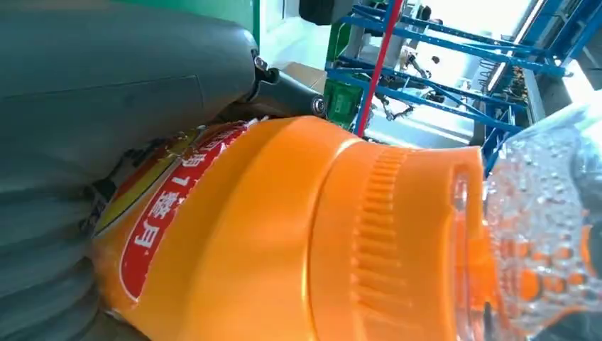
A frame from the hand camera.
The z-distance from the camera to pixel (271, 58) is 806 millimetres.
In this image, the depth of pixel (273, 62) is roughly 819 millimetres.
The actual distance between pixel (271, 58) and pixel (273, 62) is close to 15 millimetres.
